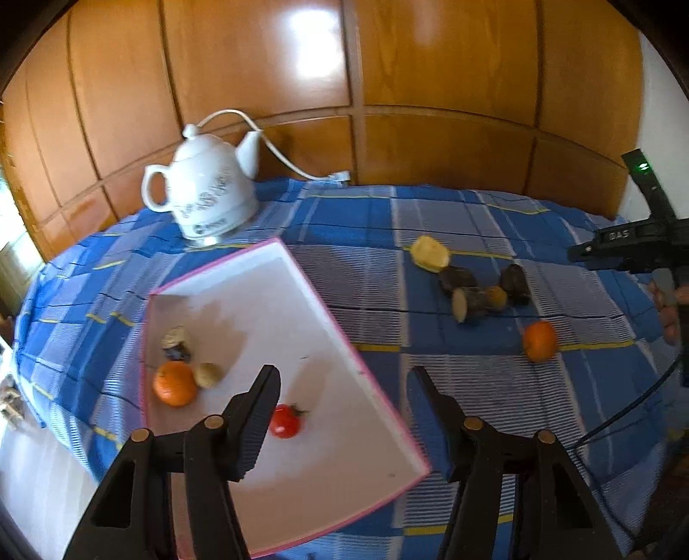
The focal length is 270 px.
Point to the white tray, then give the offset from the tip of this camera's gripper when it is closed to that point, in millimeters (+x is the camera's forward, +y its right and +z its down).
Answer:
(301, 301), offset (142, -43, -34)

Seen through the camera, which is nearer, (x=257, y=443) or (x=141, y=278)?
(x=257, y=443)

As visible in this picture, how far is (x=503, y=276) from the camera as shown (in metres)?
0.257

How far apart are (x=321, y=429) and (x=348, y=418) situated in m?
0.022

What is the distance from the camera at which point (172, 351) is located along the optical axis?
0.215 meters

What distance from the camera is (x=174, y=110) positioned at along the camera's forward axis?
38.0cm

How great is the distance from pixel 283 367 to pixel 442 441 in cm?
17.4

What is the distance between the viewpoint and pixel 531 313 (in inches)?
9.73

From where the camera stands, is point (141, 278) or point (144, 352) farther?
point (141, 278)

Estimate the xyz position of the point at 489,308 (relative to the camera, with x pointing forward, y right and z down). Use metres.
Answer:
(0.250, 0.155, 0.008)

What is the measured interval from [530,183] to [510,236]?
0.253 meters

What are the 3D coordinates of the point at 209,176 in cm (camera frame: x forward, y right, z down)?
(32.3, -19.6, -18.3)

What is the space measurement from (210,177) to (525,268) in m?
0.466

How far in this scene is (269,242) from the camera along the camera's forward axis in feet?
1.021

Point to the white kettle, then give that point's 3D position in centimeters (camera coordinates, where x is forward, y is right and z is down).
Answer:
[206, 194], at (33.2, -20.1, -15.8)

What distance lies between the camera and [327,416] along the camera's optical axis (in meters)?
0.189

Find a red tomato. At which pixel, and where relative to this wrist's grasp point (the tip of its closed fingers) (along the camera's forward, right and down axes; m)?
(284,420), offset (0.036, -0.039, 0.048)

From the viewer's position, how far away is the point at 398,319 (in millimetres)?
256

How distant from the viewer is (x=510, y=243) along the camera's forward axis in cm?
33.7

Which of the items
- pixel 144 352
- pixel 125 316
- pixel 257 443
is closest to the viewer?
pixel 257 443
